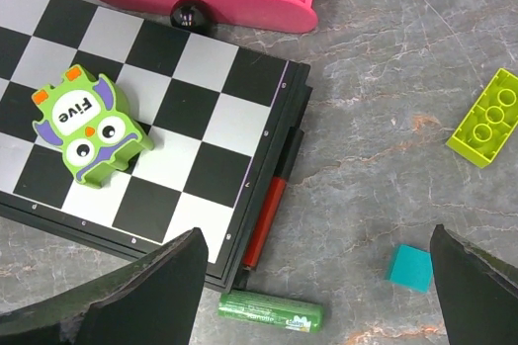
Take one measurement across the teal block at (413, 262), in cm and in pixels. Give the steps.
Real span: about 2.5 cm
Endpoints: (406, 285), (418, 249)
Span in the image = sqrt((418 - 406)^2 + (285 - 249)^2) = 38 px
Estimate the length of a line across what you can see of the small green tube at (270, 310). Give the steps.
Real span: about 6.7 cm
Endpoints: (220, 301), (321, 320)
Span in the image = sqrt((321 - 220)^2 + (320 - 301)^2) = 103 px
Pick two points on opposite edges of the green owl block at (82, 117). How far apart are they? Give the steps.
Real span: about 6.7 cm
Endpoints: (59, 84), (119, 169)
Span in the image = sqrt((119 - 59)^2 + (169 - 84)^2) = 104 px
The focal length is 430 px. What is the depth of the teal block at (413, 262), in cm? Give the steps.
Distance from the camera = focal length * real span / span in the image = 430 * 2.5 / 38 = 28.3 cm
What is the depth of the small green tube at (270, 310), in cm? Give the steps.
Distance from the camera = focal length * real span / span in the image = 430 * 6.7 / 103 = 28.0 cm
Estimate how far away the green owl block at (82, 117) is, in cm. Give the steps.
Distance from the camera = focal length * real span / span in the image = 430 * 6.7 / 104 = 27.7 cm
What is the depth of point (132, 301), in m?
0.09
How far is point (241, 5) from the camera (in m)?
0.30
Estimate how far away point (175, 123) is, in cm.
28.1
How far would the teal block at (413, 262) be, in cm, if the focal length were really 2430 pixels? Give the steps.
Distance from the camera = focal length * real span / span in the image = 2430 * 2.5 / 38 = 159.9 cm
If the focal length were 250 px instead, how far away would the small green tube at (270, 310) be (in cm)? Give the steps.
Distance from the camera = focal length * real span / span in the image = 250 * 6.7 / 103 = 16.3 cm
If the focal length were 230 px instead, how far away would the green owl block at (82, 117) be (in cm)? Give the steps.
Distance from the camera = focal length * real span / span in the image = 230 * 6.7 / 104 = 14.8 cm
